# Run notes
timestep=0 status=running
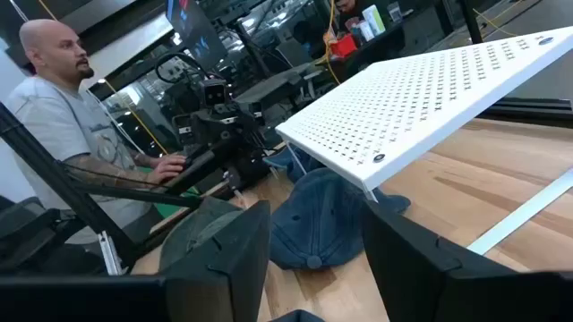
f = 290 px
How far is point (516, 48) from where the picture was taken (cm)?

Maybe 25.5 cm.

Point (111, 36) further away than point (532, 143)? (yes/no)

Yes.

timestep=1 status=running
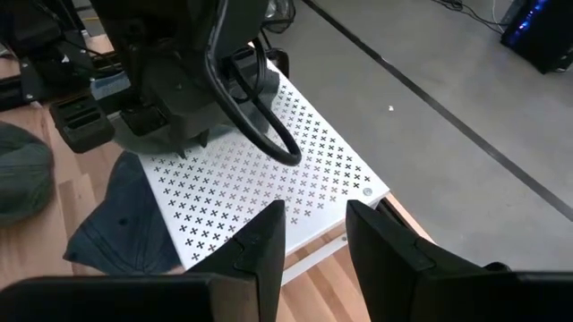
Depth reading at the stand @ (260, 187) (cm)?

It's about 30.8 cm away.

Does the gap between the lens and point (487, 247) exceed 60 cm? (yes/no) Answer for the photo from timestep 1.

Yes.

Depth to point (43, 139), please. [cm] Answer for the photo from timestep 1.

Maybe 50.1 cm.

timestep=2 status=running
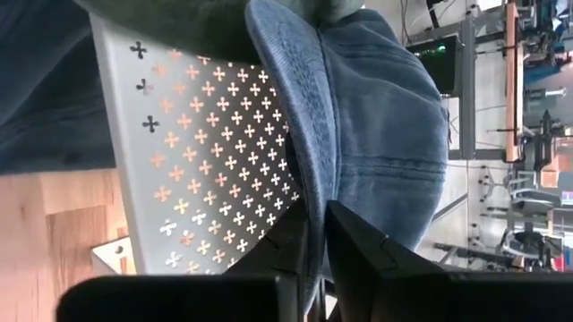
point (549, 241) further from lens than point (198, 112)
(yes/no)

Yes.

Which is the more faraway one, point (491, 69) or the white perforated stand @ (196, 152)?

Point (491, 69).

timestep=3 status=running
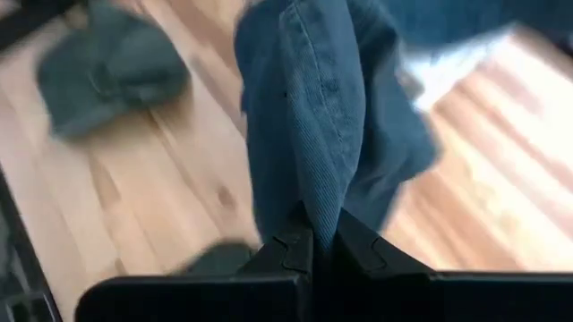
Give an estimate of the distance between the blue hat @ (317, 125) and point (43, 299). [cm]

44.7 cm or so.

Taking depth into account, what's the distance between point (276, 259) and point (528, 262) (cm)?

About 38.6 cm apart.

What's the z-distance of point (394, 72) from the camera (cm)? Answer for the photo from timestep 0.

Maybe 40.4 cm.

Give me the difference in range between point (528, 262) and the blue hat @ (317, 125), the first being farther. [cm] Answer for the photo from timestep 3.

By about 22.6 cm.

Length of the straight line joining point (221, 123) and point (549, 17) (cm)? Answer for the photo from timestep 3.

approx 36.8 cm

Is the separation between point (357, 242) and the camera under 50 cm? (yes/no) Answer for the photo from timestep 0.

Yes.

